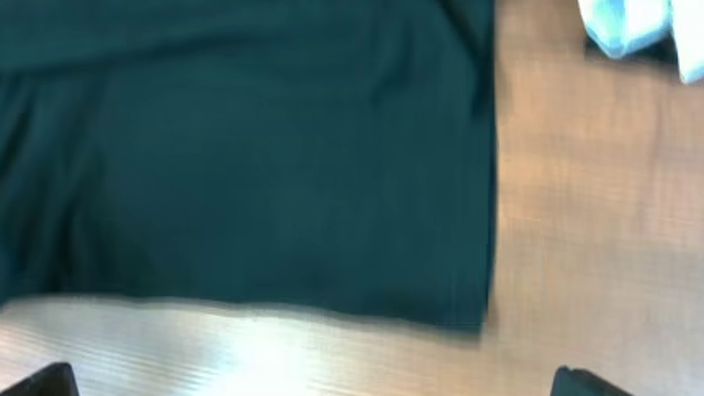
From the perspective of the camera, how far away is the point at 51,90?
399 millimetres

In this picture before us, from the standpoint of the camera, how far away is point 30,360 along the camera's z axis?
438 millimetres

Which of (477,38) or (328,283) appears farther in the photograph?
(328,283)

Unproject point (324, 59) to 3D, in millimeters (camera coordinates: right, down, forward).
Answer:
(-18, -90, 347)

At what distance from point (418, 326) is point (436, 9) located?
0.201 meters

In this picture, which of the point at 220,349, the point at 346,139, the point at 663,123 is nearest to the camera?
the point at 663,123

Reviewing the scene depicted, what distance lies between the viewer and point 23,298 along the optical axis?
1.409ft

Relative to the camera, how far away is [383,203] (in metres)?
0.346

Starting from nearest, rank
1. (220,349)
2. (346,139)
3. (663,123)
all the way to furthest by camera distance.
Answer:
(663,123)
(346,139)
(220,349)

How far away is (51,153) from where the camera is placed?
1.331ft

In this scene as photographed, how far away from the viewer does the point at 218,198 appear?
37.6 cm

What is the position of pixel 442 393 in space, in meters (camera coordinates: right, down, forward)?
(0.059, 0.128, 0.349)

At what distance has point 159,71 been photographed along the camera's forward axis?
37.5 cm

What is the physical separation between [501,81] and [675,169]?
0.107 meters

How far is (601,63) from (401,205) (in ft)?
0.464

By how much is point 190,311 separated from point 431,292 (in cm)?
18.0

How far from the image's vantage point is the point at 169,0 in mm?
367

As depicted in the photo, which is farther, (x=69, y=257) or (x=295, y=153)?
(x=69, y=257)

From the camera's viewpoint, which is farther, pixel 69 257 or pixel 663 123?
pixel 69 257

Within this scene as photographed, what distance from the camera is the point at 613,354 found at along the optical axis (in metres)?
0.320

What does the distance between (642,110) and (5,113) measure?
1.497 ft

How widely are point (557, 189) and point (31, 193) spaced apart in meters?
0.392

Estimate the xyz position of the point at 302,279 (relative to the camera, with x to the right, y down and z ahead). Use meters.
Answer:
(-0.035, 0.056, 0.366)
